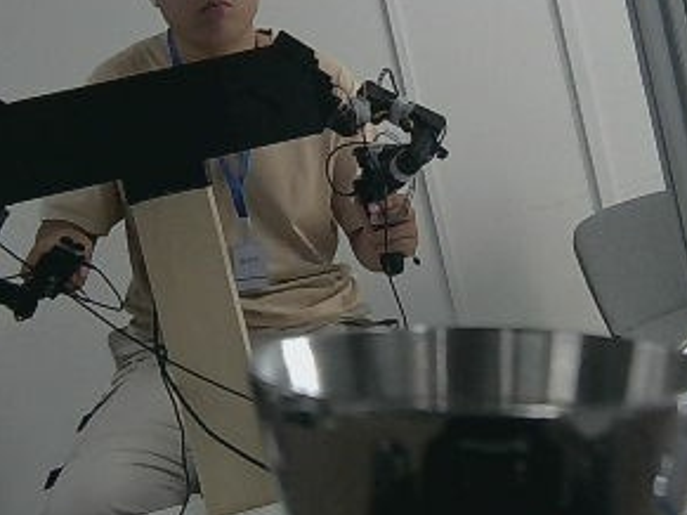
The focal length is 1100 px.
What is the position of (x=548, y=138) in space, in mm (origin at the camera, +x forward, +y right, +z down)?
(2695, 509, -296)

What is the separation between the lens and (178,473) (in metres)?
1.602

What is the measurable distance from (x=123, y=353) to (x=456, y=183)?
3.586 feet

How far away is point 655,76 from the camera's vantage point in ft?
2.382

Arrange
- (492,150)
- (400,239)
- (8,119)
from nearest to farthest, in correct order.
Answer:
(8,119), (400,239), (492,150)

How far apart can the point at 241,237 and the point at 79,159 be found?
0.528 m

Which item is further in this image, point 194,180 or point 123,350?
point 123,350

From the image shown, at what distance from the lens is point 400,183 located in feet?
4.596

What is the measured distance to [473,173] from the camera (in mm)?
2686

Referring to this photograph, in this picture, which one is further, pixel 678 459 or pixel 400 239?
pixel 400 239

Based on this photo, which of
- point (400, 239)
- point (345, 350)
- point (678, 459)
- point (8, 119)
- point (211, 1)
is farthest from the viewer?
point (211, 1)

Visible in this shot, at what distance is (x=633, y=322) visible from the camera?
2256mm

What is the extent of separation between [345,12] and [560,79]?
558 millimetres

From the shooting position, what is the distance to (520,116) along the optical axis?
268.3 centimetres

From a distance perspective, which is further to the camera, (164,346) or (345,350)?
(164,346)

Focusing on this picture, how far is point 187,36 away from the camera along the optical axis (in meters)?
1.764

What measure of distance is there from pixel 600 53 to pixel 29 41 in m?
1.372

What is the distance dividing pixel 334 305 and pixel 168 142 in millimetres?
587

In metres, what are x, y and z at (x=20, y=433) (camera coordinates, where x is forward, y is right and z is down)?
(2.575, -0.738, 0.399)

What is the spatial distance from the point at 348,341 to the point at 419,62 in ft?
7.818

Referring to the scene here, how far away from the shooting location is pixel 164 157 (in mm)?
1314

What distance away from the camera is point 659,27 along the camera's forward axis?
72.0cm

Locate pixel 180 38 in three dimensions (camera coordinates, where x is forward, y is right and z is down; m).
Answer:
(1.782, -0.267, -0.357)
